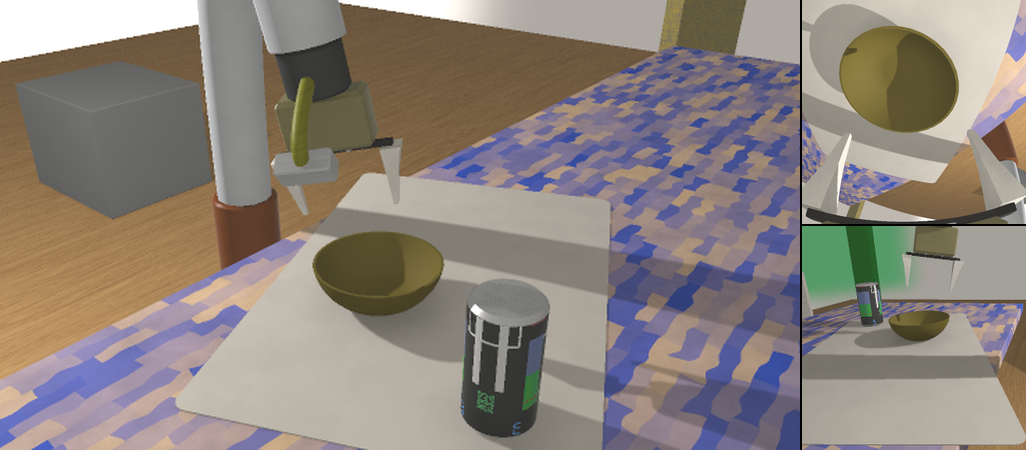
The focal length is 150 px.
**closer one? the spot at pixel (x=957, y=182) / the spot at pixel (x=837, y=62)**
spot at pixel (x=837, y=62)

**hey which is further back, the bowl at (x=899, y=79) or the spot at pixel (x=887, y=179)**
spot at pixel (x=887, y=179)

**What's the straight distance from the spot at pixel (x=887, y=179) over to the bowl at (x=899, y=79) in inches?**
14.7

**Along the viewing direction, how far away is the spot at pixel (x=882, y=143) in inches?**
12.7

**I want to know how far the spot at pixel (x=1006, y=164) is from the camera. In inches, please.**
10.4

